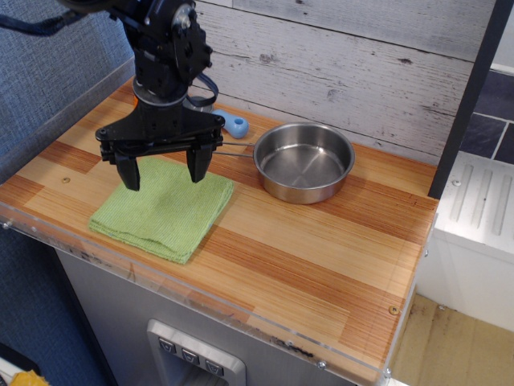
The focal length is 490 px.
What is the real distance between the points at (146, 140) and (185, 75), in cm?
7.3
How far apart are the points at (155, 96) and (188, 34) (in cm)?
5.7
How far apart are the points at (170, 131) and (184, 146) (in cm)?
3.1
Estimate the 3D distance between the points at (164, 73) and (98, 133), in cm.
8.6
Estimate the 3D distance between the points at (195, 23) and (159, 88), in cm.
5.5
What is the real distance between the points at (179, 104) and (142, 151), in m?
0.07
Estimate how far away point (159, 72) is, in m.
0.33
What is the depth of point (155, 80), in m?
0.34
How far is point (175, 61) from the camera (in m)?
0.33
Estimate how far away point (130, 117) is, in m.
0.39
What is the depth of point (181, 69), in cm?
32.4
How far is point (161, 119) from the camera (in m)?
0.37
